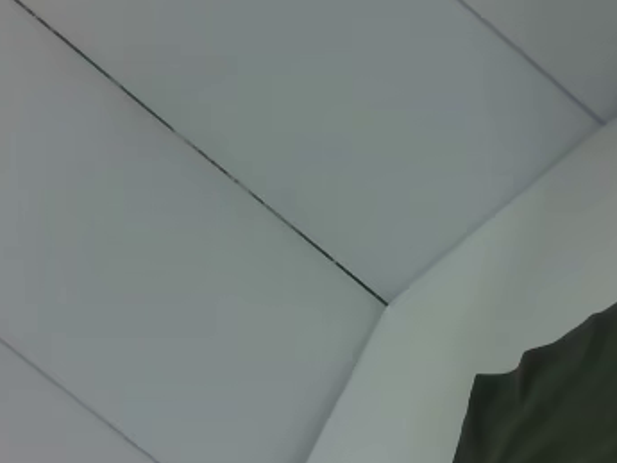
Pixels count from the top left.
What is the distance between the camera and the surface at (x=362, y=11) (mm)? ~1157mm
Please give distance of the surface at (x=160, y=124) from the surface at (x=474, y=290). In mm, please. ~475mm
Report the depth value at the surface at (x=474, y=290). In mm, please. ~1135mm
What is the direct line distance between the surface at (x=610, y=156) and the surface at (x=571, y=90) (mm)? ~109mm
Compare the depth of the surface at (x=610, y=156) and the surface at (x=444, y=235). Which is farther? the surface at (x=444, y=235)
